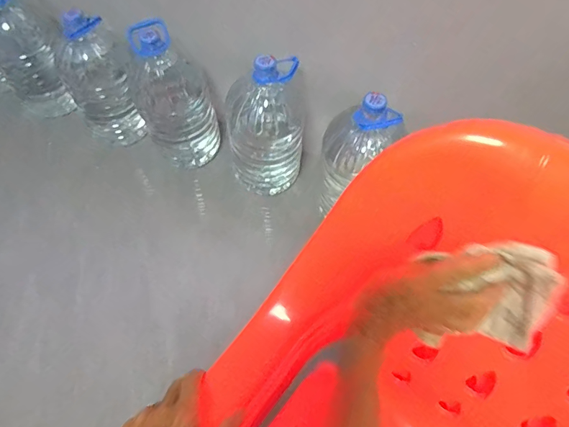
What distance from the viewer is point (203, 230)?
1452 millimetres

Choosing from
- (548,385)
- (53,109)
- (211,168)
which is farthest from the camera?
(53,109)

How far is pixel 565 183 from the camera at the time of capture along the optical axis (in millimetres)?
339

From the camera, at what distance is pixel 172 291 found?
1.351m

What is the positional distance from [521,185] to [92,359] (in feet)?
4.182

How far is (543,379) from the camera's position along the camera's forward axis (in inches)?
17.38

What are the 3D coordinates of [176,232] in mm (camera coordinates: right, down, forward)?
(-385, 69, 1468)

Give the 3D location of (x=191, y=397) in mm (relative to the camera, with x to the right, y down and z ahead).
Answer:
(-88, 174, 390)

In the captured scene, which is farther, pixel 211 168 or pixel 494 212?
pixel 211 168

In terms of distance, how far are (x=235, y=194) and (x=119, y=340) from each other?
0.594 m

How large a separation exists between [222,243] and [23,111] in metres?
1.017

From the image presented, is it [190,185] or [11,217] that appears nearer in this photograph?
[190,185]

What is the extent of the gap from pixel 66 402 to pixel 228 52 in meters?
1.173

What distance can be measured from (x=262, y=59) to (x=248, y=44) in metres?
0.317

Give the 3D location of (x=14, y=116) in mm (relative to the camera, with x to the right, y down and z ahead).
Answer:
(-1115, -401, 1694)

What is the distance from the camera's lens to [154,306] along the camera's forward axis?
132.4 centimetres

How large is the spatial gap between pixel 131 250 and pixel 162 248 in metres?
0.116

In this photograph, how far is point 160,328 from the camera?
1286 mm

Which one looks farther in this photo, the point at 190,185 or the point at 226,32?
the point at 190,185

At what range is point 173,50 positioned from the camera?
135.0 cm

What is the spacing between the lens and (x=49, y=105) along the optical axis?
5.268 ft

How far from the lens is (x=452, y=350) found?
50.8cm

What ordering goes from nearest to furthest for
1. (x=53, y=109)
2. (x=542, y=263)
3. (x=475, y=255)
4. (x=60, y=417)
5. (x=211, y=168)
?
(x=542, y=263)
(x=475, y=255)
(x=60, y=417)
(x=211, y=168)
(x=53, y=109)
